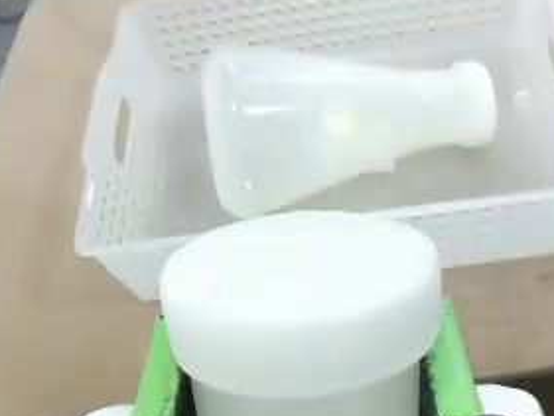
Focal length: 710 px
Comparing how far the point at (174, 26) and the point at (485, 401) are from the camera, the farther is the point at (174, 26).
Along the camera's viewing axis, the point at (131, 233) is 41.8cm out.
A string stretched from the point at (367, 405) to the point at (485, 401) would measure 2.2cm.
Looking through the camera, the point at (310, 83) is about 38.7cm away.
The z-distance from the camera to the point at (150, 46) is 49.3cm.
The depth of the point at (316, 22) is 48.4cm.
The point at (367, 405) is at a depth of 11.9cm.
